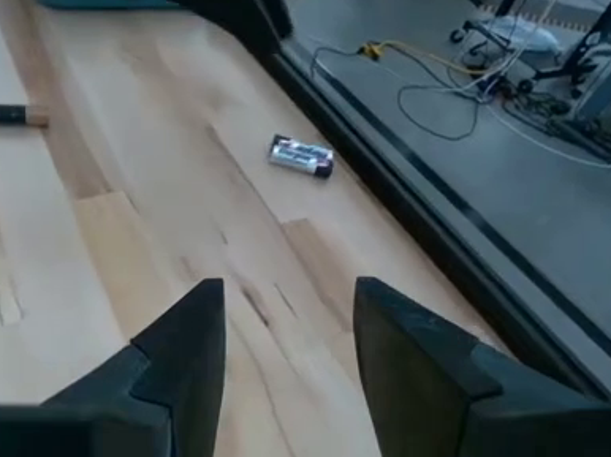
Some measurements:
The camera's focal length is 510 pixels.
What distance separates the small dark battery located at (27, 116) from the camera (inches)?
~14 in
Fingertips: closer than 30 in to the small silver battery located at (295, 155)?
Yes
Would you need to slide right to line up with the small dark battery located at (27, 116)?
No
